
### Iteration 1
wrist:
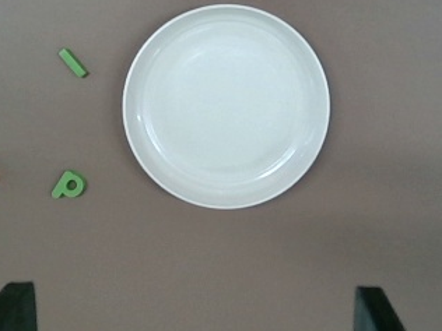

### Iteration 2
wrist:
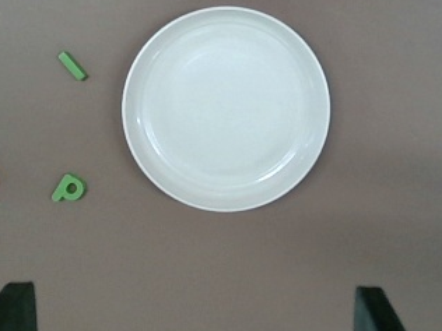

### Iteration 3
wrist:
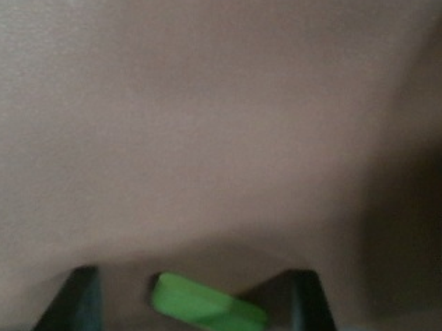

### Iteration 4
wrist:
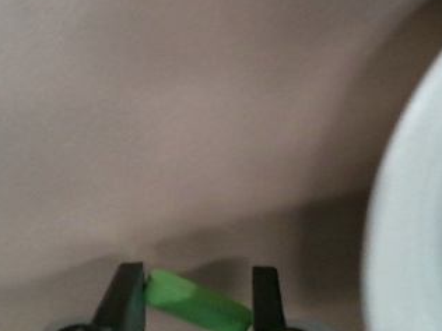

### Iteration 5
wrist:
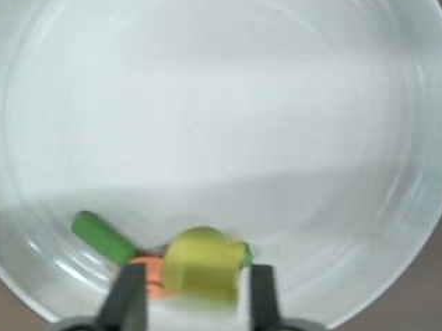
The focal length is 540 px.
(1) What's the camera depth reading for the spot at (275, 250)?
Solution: Approximately 25.2 cm.
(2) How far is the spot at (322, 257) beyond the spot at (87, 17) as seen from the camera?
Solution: Approximately 4.8 cm.
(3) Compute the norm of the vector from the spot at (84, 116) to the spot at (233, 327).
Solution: Approximately 11.6 cm.
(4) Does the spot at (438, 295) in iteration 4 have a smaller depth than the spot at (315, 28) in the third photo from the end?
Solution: No.
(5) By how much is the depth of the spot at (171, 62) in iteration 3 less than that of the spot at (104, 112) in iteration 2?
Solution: 40.1 cm.
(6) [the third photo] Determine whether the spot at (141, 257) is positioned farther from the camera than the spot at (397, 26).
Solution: Yes.
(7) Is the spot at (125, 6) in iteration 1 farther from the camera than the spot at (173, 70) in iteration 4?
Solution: Yes.
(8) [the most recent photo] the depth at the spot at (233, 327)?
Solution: Approximately 25.4 cm.
